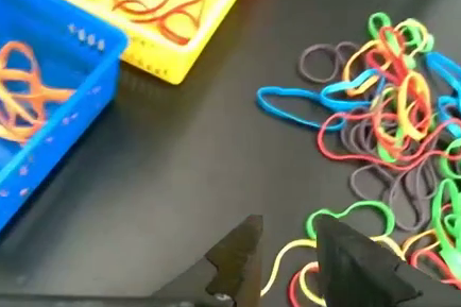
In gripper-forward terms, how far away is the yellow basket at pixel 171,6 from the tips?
Roughly 22.2 centimetres.

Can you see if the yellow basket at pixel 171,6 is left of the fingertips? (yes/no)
Yes.

